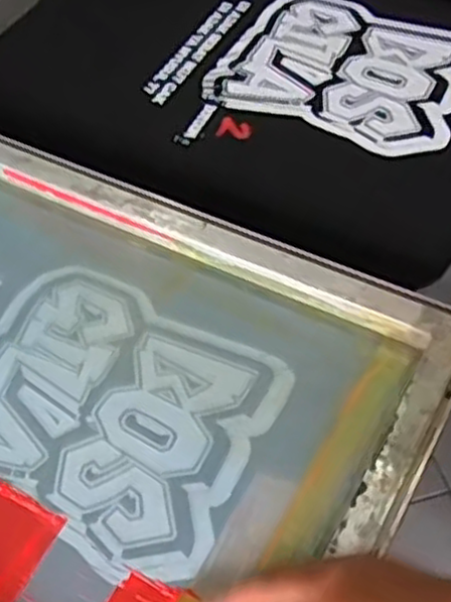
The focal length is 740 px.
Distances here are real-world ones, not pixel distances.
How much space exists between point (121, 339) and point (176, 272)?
8.6cm

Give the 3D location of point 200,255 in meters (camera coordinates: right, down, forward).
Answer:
(-0.023, -0.040, 0.683)

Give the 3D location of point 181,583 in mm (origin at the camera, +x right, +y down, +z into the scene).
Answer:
(-31, 199, 510)

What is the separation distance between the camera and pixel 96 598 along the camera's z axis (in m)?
0.506

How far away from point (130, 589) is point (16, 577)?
83 millimetres

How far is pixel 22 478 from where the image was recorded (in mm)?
564

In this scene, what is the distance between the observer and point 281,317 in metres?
0.651

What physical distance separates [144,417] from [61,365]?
0.299ft

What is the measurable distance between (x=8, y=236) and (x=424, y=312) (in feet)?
1.288

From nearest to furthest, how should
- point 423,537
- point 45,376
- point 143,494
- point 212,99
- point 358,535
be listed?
point 358,535
point 143,494
point 45,376
point 212,99
point 423,537

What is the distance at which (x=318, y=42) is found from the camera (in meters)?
0.885

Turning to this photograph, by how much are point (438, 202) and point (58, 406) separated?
42.6 centimetres

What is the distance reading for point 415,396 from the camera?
561 millimetres

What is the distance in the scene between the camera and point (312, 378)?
618 mm

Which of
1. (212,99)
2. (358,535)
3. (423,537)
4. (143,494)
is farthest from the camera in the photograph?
(423,537)

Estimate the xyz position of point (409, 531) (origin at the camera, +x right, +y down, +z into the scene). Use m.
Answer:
(0.339, 0.428, 1.355)

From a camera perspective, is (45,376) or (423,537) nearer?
(45,376)

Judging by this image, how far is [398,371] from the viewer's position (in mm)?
616

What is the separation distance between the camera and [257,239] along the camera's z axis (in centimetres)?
67.1

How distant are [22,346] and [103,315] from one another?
0.075 metres

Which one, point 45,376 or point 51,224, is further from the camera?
point 51,224

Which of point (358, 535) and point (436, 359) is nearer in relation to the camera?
point (358, 535)

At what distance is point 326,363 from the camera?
627mm
